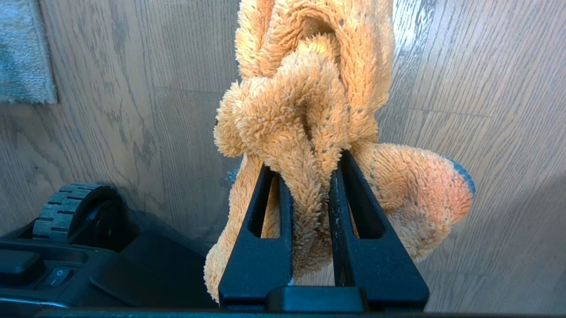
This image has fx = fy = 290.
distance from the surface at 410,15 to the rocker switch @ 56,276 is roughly 53.9 cm
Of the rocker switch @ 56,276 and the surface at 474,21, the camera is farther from the surface at 474,21.
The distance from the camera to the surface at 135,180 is 49.8 cm.
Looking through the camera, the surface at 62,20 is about 39.0 cm away.
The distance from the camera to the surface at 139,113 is 44.5 cm.
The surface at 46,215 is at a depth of 39.6 cm.
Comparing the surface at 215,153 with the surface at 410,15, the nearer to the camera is the surface at 410,15.
